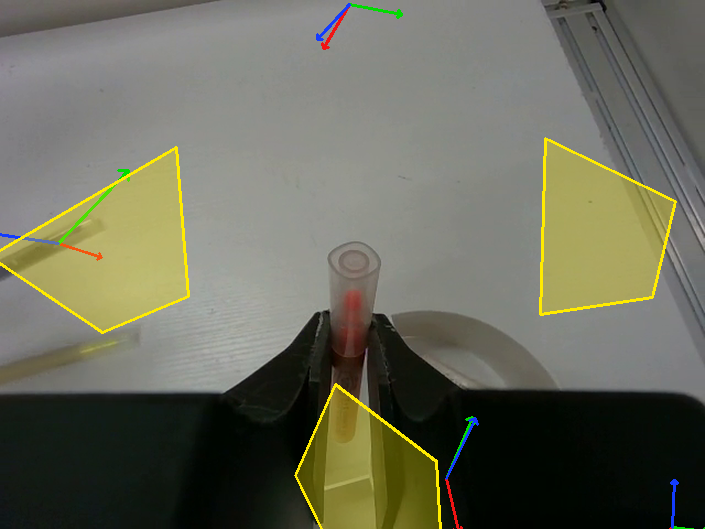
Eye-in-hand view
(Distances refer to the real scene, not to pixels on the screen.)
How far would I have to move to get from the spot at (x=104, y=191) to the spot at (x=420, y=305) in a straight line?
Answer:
~29 centimeters.
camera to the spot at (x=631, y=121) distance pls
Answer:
~39 centimeters.
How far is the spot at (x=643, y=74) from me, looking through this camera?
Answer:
~42 centimeters.
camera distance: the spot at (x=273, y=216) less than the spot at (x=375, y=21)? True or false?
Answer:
True.
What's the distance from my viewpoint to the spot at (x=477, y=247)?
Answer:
~34 centimeters.
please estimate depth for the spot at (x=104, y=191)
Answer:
~37 centimeters.
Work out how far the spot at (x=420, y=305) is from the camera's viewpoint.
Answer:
~33 centimeters.
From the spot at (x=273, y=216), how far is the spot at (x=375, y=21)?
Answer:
~23 centimeters.
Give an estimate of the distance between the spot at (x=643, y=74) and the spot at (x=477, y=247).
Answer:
~26 centimeters.
